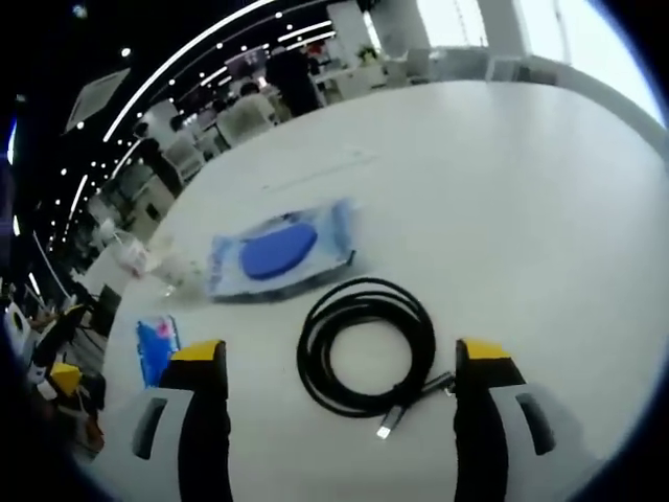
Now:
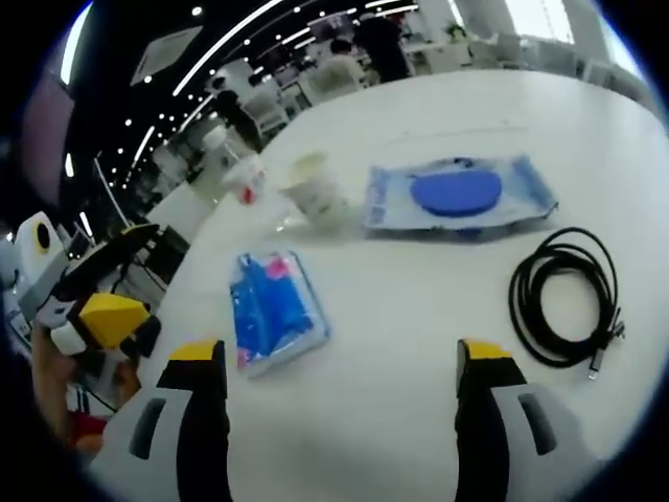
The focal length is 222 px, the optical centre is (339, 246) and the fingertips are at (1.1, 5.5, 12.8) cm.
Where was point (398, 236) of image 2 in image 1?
[230, 300]
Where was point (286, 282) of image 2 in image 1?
[166, 343]
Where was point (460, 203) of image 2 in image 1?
[270, 264]
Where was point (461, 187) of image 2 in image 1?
[276, 247]
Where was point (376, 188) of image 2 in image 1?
[214, 258]
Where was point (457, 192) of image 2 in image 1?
[271, 253]
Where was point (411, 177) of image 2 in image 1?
[244, 241]
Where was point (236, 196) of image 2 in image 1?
[129, 273]
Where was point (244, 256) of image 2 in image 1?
[138, 323]
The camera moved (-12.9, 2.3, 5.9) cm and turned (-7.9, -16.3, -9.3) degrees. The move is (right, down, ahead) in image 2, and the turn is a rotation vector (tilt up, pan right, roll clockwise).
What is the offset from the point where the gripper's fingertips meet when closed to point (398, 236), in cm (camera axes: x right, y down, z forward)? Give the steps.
Match in image 1: (230, 300)
Lens distortion: too large to triangulate
Estimated depth ≈ 22.1 cm
Right of the camera ≈ 6.1 cm
Down from the camera ≈ -1.0 cm
From the fingertips = (right, down, depth) − fingertips = (6.1, -1.0, 22.1) − (1.1, 5.5, 12.8) = (5.0, -6.5, 9.3) cm
Is that point where the fingertips would close? no
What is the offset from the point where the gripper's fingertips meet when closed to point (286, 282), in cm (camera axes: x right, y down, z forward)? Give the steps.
Match in image 1: (166, 343)
Lens distortion: too large to triangulate
Estimated depth ≈ 23.5 cm
Right of the camera = (x − centre x) × depth / focal length = (286 − 339) × 23.5 / 222 = -5.6 cm
Down from the camera = (y − centre y) × depth / focal length = (282 − 246) × 23.5 / 222 = 3.8 cm
From the fingertips = (right, down, depth) − fingertips = (-5.6, 3.8, 23.5) − (1.1, 5.5, 12.8) = (-6.7, -1.7, 10.7) cm
Is that point where the fingertips would close? no
